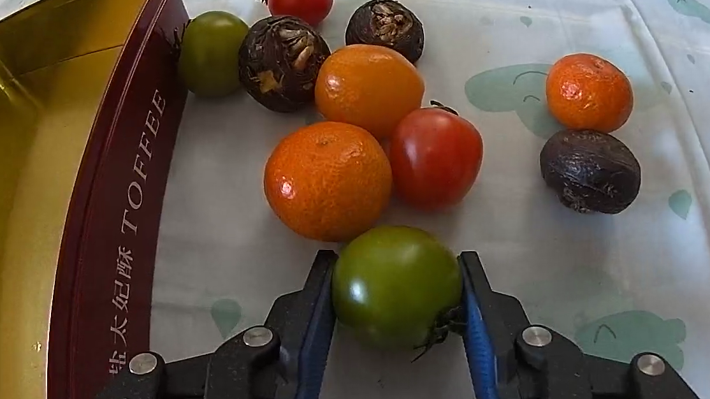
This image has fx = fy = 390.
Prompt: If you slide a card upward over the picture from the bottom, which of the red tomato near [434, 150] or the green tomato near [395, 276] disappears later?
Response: the red tomato

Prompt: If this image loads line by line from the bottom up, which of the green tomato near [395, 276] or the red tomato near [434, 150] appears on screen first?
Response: the green tomato

